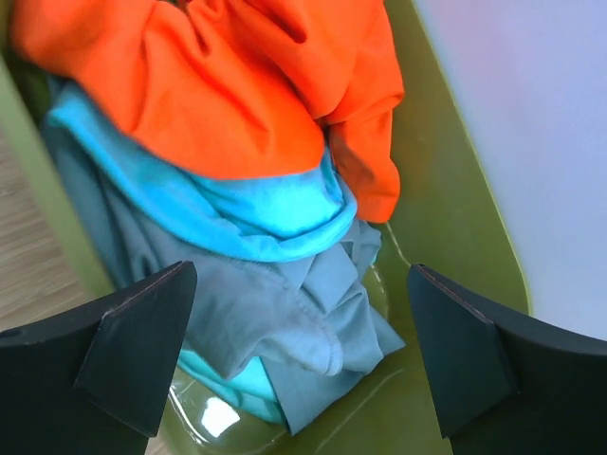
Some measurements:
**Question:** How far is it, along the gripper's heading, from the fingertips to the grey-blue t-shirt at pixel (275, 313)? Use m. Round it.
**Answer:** 0.02m

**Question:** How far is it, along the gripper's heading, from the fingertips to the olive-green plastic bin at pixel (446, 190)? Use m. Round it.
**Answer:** 0.15m

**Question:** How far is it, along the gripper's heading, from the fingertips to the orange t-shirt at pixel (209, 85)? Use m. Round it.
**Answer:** 0.11m

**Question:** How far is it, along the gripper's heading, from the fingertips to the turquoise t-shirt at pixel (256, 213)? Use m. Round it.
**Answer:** 0.08m

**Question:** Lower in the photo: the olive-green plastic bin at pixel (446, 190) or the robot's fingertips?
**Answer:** the robot's fingertips

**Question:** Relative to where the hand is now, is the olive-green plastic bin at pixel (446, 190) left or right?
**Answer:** right

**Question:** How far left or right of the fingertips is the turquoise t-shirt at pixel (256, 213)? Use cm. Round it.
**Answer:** 3cm left

